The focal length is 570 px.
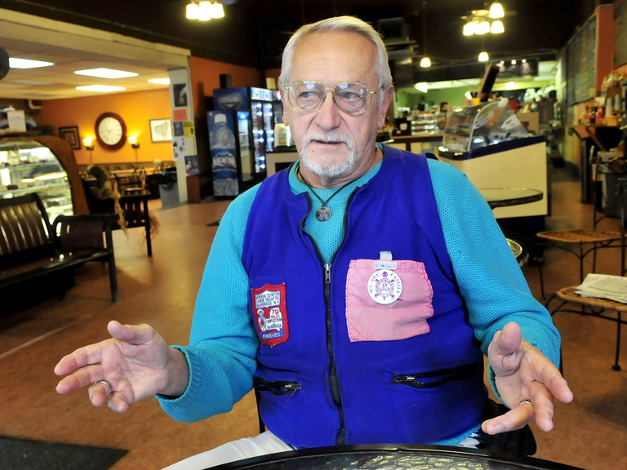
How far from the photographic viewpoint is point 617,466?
7.03ft

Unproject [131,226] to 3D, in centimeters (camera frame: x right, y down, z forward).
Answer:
(-217, -10, 675)

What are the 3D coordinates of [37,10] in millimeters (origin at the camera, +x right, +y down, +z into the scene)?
(-3651, -2981, 7520)

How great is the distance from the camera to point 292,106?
1.46 metres

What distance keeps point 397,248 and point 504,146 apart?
4.11 meters

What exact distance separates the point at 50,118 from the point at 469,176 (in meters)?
16.3

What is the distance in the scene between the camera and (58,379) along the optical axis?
3.32 meters

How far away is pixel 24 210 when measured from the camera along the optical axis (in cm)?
487

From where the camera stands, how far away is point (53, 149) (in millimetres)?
5760

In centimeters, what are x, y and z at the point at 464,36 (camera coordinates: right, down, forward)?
(399, -527, 1501)

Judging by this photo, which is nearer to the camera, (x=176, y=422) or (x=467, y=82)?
(x=176, y=422)

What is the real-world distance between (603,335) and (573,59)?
36.3 ft

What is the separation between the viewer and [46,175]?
18.7 ft

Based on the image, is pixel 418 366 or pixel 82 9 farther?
pixel 82 9

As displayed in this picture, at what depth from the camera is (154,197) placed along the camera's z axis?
14.2 meters

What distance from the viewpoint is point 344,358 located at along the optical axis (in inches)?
49.8

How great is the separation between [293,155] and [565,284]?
4.09m

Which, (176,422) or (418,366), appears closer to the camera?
(418,366)

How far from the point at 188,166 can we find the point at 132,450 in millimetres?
9675

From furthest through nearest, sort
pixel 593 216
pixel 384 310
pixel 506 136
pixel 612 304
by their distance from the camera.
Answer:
1. pixel 593 216
2. pixel 506 136
3. pixel 612 304
4. pixel 384 310

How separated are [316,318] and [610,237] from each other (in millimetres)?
2975

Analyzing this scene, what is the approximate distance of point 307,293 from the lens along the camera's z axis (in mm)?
1302

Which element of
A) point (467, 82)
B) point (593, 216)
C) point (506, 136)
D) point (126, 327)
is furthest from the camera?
point (467, 82)
